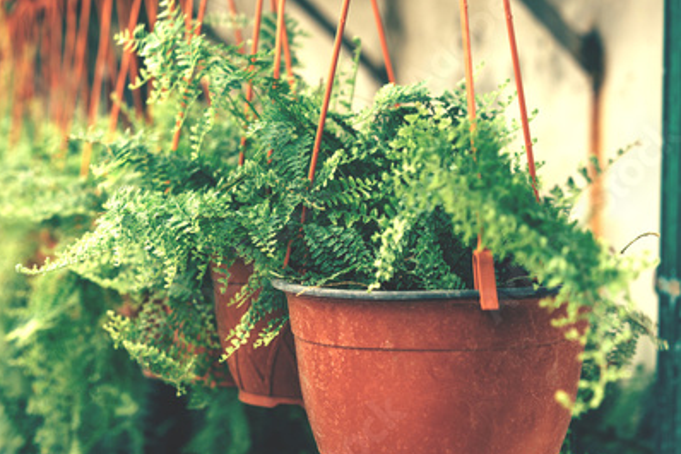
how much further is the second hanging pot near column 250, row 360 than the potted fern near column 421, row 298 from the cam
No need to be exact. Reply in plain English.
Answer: From the viewpoint, the second hanging pot near column 250, row 360 is farther than the potted fern near column 421, row 298 by approximately 229 millimeters.
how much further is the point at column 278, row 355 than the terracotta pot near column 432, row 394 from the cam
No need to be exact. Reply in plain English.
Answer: From the viewpoint, the point at column 278, row 355 is farther than the terracotta pot near column 432, row 394 by approximately 194 millimeters.
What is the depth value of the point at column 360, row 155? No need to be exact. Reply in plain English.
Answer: Along the camera's viewing axis, the point at column 360, row 155 is 968 millimeters out.
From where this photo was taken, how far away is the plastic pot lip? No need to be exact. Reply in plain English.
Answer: In this image, the depth of the plastic pot lip is roughly 857 millimeters.
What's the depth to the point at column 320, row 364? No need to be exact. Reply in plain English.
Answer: Seen from the camera, the point at column 320, row 364 lies at a depth of 944 millimeters.
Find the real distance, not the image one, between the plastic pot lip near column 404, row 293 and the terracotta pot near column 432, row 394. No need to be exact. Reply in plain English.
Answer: The actual distance between the plastic pot lip near column 404, row 293 and the terracotta pot near column 432, row 394 is close to 87 millimeters.
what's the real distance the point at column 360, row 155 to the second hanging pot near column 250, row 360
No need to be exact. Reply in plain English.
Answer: Going straight from the point at column 360, row 155 to the second hanging pot near column 250, row 360 covers 243 millimeters.
